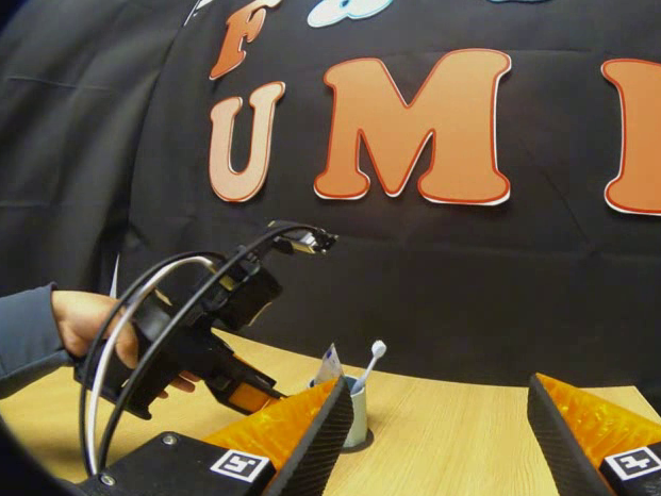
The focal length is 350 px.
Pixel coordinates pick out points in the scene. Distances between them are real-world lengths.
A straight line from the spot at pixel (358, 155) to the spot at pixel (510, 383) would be 53.7 cm long.
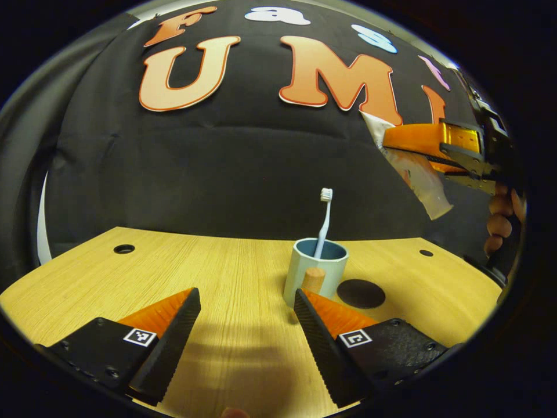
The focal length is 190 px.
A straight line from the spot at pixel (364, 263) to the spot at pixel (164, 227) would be 58.8 cm long.
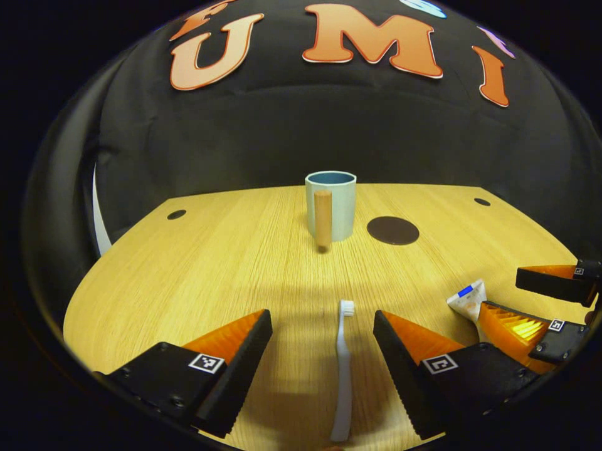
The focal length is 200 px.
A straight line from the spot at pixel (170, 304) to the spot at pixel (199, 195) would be 45.9 cm long.
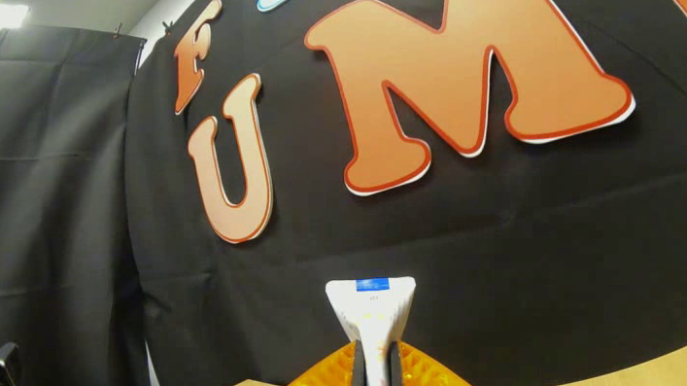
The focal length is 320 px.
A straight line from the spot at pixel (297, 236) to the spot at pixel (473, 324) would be 28.1 cm long.
